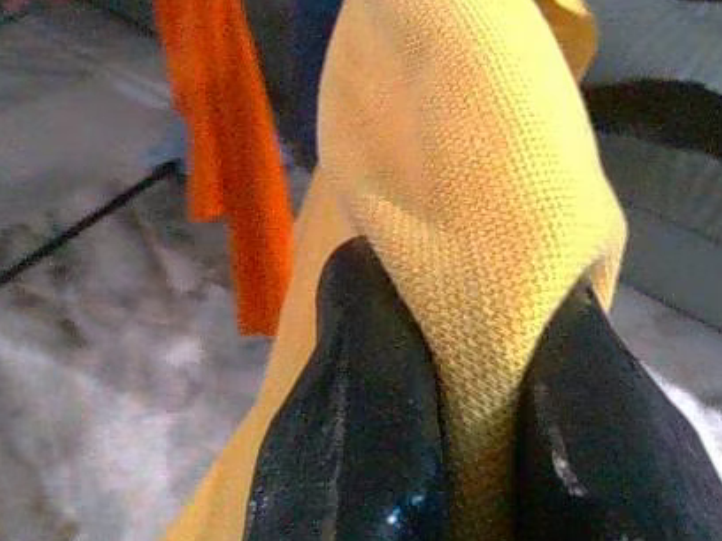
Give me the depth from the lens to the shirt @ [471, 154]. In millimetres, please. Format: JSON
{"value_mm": 74}
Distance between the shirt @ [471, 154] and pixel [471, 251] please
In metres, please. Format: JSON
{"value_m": 0.012}
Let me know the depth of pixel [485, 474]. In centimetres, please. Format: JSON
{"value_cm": 6.5}
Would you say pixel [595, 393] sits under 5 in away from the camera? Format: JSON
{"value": true}
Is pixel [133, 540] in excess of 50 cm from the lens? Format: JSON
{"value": true}
